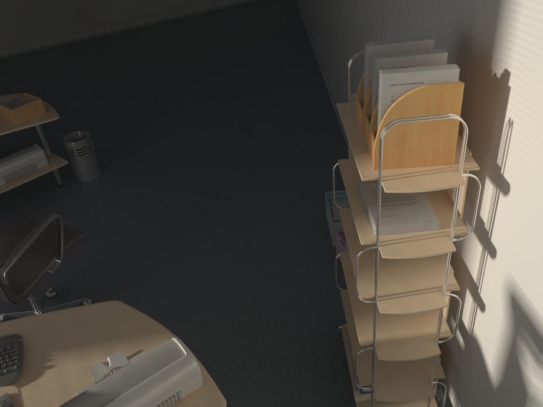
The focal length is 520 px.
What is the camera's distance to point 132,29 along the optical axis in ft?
26.8

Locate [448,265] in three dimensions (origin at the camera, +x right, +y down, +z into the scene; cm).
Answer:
(59, 21, 174)

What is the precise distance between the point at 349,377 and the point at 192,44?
5790mm

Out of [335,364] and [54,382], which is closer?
[54,382]

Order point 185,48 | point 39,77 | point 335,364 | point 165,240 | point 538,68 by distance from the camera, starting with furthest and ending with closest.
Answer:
point 185,48 > point 39,77 > point 165,240 > point 335,364 > point 538,68

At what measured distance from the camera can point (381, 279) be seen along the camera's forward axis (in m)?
1.90

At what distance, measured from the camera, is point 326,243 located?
348 centimetres

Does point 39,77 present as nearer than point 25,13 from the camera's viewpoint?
Yes

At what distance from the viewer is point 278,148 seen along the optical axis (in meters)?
4.61

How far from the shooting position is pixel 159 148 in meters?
4.81

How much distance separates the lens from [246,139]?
4.81 metres

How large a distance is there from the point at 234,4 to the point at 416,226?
314 inches

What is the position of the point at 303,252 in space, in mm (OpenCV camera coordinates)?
(211, 323, 3425)

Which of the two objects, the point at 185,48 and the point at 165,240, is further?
the point at 185,48

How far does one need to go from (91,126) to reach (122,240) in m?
2.08

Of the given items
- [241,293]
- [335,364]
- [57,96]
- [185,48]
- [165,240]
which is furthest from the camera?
[185,48]

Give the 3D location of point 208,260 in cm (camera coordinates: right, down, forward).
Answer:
(-42, 38, 345)

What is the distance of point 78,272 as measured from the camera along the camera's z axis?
3472mm

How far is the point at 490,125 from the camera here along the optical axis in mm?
1610

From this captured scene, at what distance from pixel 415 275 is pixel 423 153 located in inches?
21.6

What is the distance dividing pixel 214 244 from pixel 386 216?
2009 millimetres

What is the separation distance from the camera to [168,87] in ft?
19.8

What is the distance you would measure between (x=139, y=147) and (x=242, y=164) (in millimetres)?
1079
